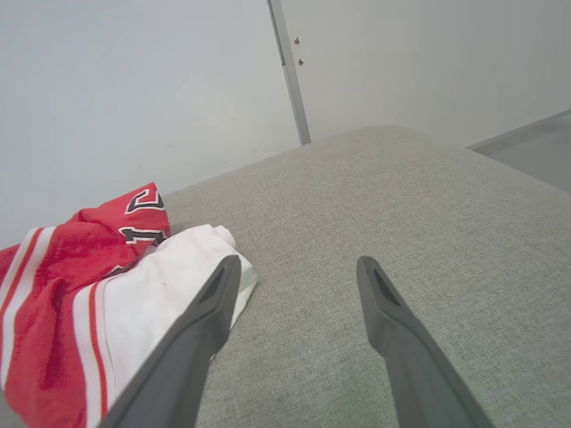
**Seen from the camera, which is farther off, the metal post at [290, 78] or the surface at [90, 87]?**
the metal post at [290, 78]

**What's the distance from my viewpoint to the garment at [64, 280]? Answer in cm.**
20.0 cm

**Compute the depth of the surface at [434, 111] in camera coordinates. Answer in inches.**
28.4 in

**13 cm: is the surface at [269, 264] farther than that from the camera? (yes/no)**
yes

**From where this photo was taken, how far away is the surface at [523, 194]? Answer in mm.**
252 mm

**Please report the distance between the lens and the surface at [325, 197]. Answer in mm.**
306 mm

